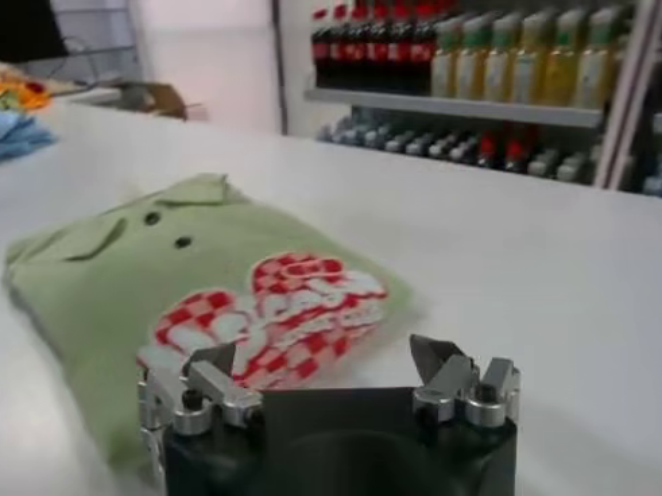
| estimated depth of the spot at (352, 112) | 1.79 metres |
| the spot at (659, 263)-the spot at (569, 152) closer to camera | The spot at (659, 263) |
| farther item, the spot at (233, 35) vs the spot at (562, 415) | The spot at (233, 35) |
| viewer distance to the spot at (424, 233) | 0.42 metres |
